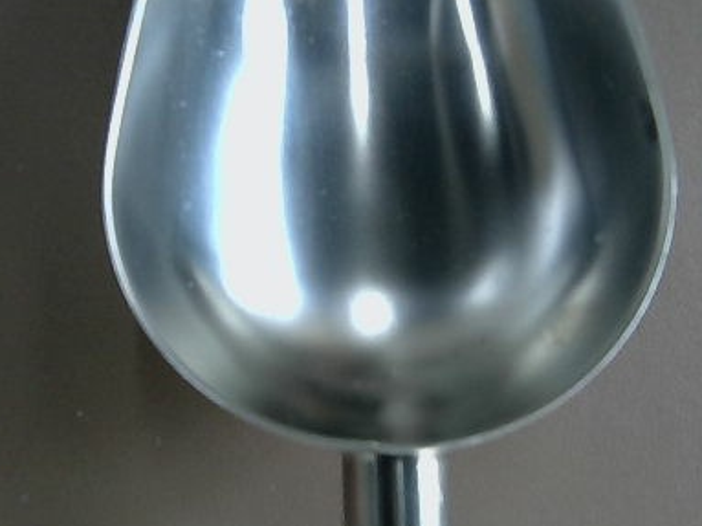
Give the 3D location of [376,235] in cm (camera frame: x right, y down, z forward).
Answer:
(0.4, -0.4, 14.0)

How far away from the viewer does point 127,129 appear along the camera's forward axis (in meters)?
0.14

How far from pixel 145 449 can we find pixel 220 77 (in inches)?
3.87

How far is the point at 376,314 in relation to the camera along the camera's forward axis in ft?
0.45

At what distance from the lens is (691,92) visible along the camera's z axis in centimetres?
20.3

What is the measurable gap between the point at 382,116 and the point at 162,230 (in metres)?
0.04

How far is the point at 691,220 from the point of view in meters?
0.20

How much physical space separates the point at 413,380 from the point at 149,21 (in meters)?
0.07

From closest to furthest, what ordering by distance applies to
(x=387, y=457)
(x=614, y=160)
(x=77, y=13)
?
(x=387, y=457)
(x=614, y=160)
(x=77, y=13)

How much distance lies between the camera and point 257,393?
13.3cm

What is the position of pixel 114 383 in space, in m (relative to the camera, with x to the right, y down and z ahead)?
(-0.056, 0.029, 0.197)

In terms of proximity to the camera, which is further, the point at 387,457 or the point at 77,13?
the point at 77,13

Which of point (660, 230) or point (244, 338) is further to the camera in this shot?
point (660, 230)

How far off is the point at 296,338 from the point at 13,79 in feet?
0.34

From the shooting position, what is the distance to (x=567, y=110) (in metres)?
0.15

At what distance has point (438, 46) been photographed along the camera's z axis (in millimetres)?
146

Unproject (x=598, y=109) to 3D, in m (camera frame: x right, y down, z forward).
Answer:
(0.044, -0.027, 0.154)

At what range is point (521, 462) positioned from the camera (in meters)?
0.20

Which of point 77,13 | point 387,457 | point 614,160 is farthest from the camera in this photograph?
point 77,13

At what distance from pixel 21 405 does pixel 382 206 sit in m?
0.11

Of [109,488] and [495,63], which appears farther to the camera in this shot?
[109,488]

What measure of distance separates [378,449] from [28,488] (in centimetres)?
10.7

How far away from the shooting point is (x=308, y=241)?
5.46 inches
